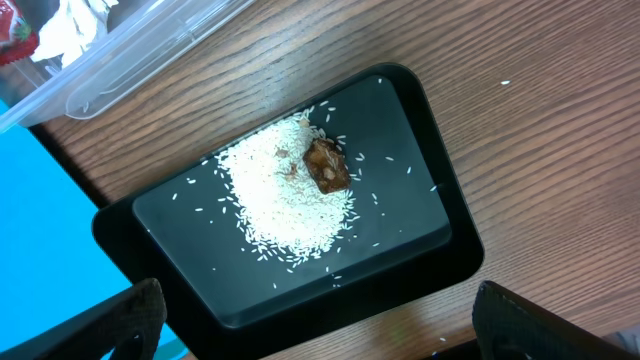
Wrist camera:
[request] Roughly where is the white tissue relative to the camera, in cm? Use x right, y down, z forward for the axes and give x, y, z.
[reply] (-16.2, -9.9, 21.4)
[request] Identify the red wrapper and give its position relative to the camera as x, y, z in cm, using the axes x right, y down, z forward.
[reply] (-19.9, -9.3, 21.5)
[request] Find the small brown food scrap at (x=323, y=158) in the camera frame (x right, y down, z forward) and report its coordinates in cm.
[reply] (0.5, -1.6, 24.8)
